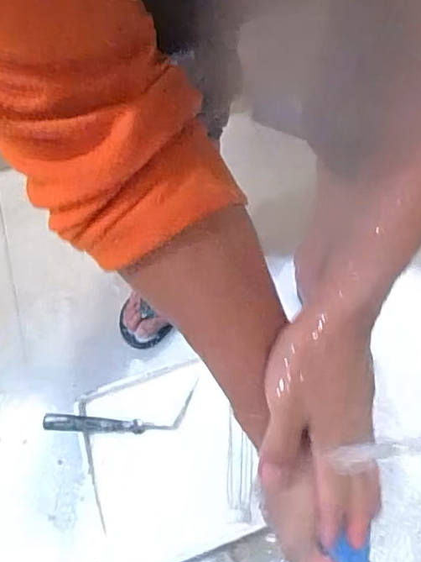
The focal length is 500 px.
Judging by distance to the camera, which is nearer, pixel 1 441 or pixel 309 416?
pixel 309 416

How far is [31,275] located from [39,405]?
0.855 ft

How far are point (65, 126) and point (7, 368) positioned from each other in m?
0.776

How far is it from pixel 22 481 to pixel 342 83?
31.37 inches

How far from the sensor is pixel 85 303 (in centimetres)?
96.4

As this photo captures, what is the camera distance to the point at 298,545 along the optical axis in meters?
0.325

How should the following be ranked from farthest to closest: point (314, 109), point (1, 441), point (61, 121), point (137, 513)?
point (1, 441)
point (137, 513)
point (314, 109)
point (61, 121)

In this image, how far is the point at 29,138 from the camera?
0.245 meters

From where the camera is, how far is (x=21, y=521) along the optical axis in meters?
0.791

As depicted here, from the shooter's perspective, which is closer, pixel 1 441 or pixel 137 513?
pixel 137 513

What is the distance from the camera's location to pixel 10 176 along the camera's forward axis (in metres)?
1.143

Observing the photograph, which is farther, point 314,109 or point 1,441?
point 1,441

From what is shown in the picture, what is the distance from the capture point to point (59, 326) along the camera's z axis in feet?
3.128

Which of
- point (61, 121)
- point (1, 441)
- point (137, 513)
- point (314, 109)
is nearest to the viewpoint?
point (61, 121)

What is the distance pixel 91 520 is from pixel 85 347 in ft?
0.972

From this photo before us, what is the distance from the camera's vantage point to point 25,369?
0.924 m

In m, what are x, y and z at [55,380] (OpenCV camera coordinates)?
(-0.268, 0.177, 0.907)

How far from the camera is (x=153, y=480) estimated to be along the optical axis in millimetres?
771

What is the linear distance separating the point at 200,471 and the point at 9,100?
0.667 m

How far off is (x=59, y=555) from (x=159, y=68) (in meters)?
0.744

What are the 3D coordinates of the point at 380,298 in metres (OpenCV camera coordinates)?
(0.103, 0.011, 0.291)

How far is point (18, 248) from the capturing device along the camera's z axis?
3.441ft

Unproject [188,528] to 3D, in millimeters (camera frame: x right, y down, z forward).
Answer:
(-31, 368, 731)
